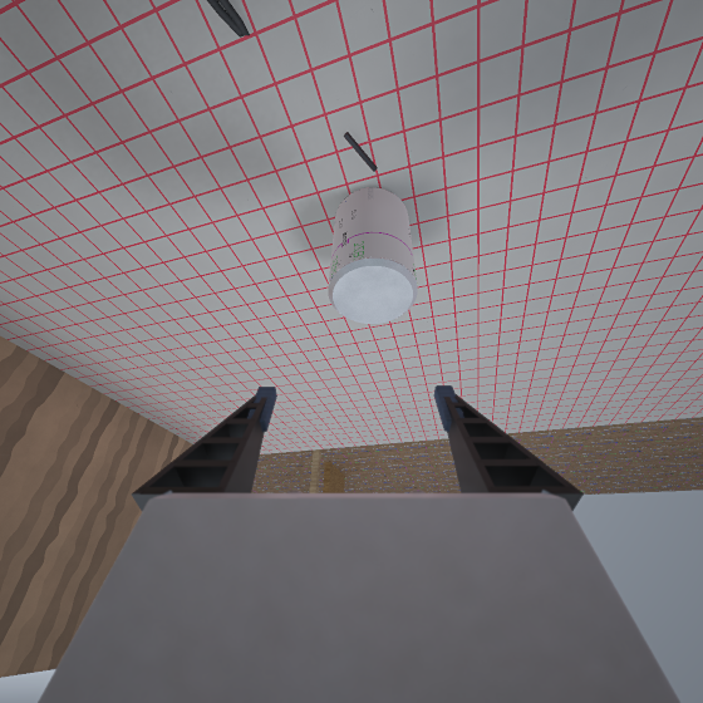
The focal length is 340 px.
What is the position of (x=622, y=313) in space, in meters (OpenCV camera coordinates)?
(0.354, -0.050, 0.441)

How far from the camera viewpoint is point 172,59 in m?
0.244

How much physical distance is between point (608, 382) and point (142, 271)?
726mm

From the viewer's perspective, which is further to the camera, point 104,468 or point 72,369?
point 104,468

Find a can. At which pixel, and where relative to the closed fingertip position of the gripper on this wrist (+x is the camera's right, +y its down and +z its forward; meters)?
[372, 257], offset (0.014, -0.089, 0.089)

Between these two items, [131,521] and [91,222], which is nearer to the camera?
[91,222]

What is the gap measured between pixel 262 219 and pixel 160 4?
15.8cm

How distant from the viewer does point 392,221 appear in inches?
11.19

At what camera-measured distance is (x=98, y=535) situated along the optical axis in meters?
0.608

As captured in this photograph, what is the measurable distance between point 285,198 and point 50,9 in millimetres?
188

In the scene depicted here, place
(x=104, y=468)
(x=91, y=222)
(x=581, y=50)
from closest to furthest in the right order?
(x=581, y=50)
(x=91, y=222)
(x=104, y=468)

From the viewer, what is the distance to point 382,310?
290 millimetres

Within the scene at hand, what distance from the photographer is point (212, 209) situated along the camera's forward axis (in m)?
0.337

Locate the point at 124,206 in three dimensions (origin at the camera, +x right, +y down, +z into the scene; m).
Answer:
(-0.227, -0.145, 0.337)

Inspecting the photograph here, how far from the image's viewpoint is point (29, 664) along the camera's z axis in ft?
1.606

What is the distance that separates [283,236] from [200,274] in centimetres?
12.2

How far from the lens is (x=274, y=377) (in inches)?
23.26

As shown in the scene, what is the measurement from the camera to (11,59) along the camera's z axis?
0.246 metres
